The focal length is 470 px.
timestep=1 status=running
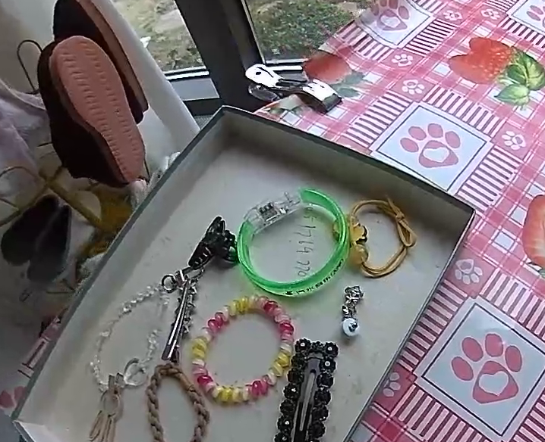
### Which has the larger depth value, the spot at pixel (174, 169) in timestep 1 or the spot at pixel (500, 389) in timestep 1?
the spot at pixel (174, 169) in timestep 1

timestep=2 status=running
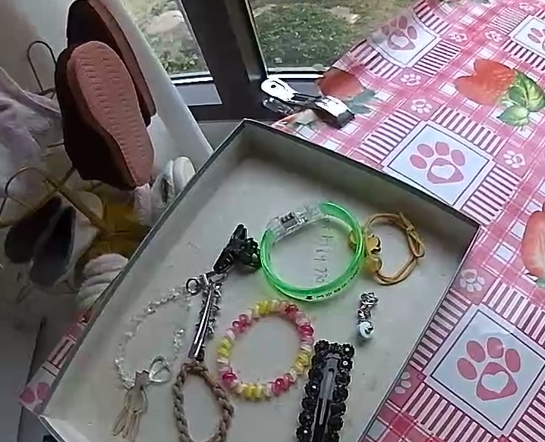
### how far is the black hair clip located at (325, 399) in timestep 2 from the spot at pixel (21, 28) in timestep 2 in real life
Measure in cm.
71.2 cm

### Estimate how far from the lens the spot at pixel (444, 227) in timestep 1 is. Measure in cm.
30.5 cm

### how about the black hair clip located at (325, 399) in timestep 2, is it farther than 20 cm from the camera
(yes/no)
yes

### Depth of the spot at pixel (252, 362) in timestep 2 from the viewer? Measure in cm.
31.8 cm

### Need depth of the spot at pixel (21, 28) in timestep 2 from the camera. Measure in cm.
62.9 cm

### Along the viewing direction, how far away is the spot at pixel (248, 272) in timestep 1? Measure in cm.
31.1 cm

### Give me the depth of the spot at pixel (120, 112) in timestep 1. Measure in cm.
58.5 cm

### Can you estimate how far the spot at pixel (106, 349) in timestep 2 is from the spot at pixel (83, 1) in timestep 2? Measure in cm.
50.5 cm

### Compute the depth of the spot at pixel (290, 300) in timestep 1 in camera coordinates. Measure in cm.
30.8 cm

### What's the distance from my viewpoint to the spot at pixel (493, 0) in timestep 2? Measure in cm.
48.6 cm

